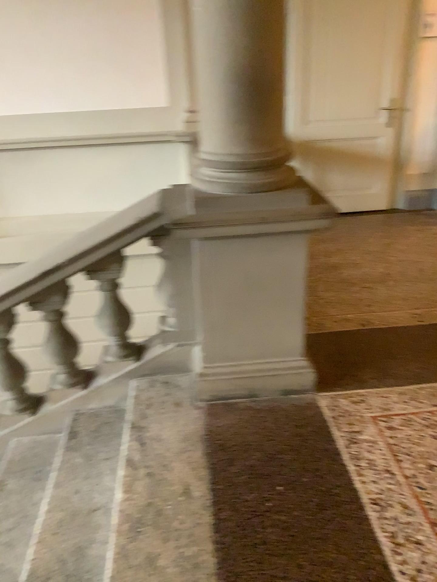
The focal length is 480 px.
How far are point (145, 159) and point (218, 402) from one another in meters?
3.06

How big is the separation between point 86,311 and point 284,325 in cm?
97

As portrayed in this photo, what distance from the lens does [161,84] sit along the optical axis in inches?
173

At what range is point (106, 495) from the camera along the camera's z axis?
2.01 metres

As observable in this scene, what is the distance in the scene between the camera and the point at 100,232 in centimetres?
235

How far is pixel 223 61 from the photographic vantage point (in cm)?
181

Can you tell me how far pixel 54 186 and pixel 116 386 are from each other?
9.32ft

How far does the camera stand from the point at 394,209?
4.95 m

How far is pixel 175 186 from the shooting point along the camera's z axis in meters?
2.15

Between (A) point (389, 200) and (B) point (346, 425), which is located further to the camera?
(A) point (389, 200)

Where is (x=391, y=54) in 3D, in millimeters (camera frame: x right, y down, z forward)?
(1568, -2076, 4363)

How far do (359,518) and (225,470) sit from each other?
52 centimetres

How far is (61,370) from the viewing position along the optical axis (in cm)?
255

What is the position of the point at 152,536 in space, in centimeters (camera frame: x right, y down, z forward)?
(-22, 86, 164)

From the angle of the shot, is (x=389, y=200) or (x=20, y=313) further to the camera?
(x=389, y=200)

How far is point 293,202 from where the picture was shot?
195 centimetres

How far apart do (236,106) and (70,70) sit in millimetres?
3086

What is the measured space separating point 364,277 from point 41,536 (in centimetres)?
258

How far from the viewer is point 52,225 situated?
480 centimetres

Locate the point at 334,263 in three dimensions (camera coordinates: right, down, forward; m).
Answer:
(0.90, -0.16, 3.74)

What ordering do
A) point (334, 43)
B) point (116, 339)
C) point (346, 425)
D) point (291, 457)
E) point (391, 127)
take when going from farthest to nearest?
point (391, 127) → point (334, 43) → point (116, 339) → point (346, 425) → point (291, 457)

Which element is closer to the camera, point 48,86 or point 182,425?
point 182,425

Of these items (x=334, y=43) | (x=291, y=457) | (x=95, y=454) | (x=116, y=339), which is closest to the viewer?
(x=291, y=457)
